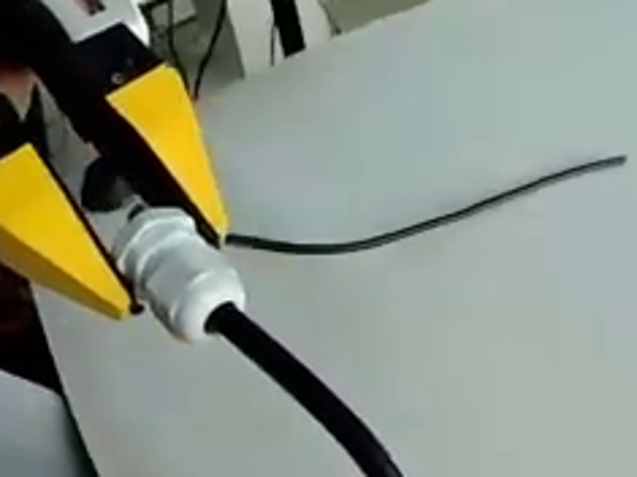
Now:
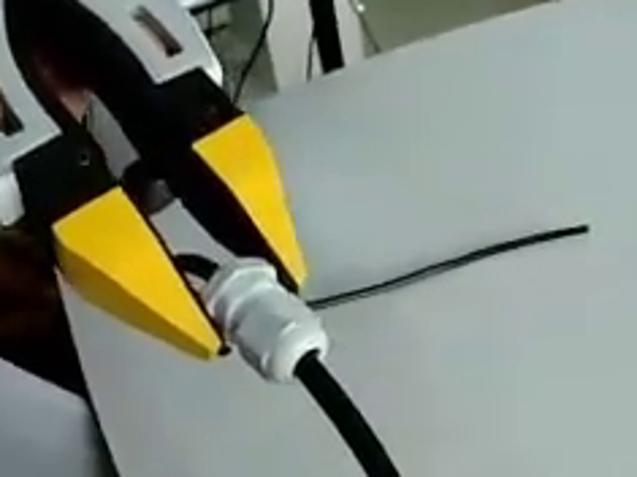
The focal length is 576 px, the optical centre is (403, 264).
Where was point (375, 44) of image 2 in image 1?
[336, 26]
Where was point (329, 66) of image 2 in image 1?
[290, 49]
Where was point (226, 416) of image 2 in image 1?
[196, 401]
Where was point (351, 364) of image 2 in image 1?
[316, 342]
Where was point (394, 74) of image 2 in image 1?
[353, 51]
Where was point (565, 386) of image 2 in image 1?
[530, 352]
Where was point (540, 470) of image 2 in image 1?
[509, 438]
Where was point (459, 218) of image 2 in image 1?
[420, 192]
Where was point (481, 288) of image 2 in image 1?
[443, 260]
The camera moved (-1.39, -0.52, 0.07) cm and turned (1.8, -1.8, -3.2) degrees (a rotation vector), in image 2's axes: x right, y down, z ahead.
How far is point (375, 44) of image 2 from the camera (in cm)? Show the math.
Same point in image 1: (336, 26)
Lens distortion: too large to triangulate
Depth ≈ 257.2 cm
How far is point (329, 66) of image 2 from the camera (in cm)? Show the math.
Same point in image 1: (290, 49)
Lens distortion: too large to triangulate
Depth ≈ 79.2 cm
